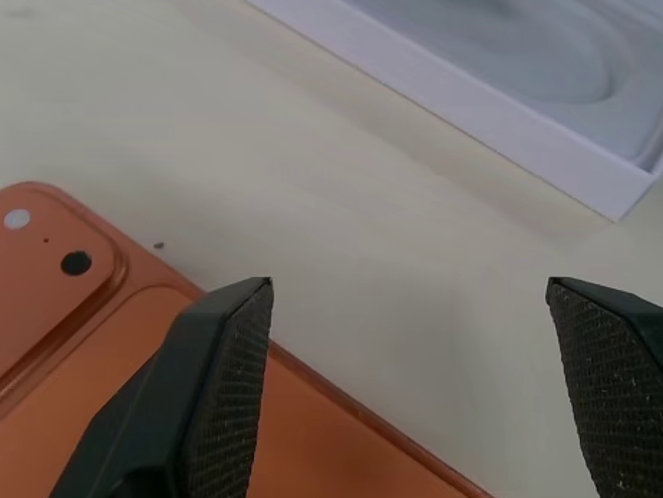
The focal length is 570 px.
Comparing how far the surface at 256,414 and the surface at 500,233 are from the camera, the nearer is the surface at 256,414.
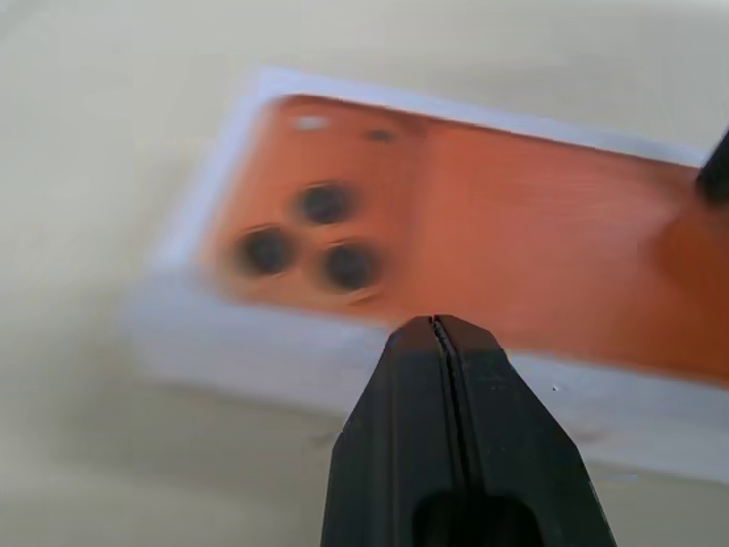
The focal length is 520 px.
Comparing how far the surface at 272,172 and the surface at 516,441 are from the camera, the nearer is the surface at 516,441.
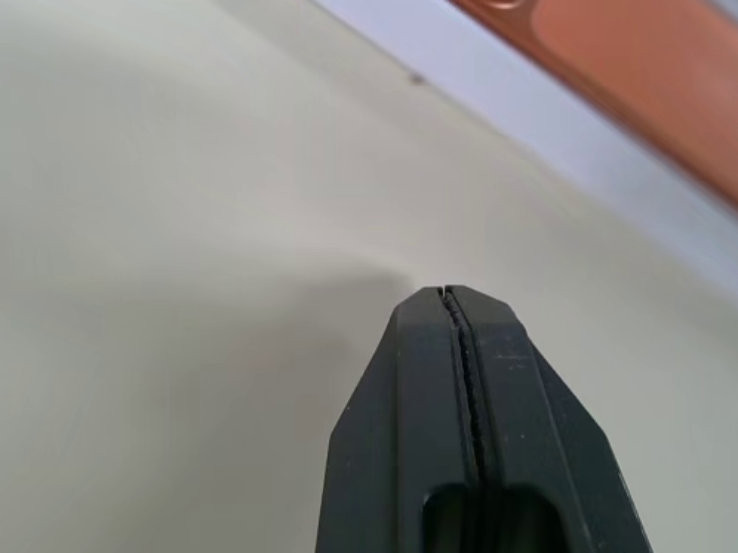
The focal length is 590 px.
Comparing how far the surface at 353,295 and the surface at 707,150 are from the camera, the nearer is the surface at 353,295.
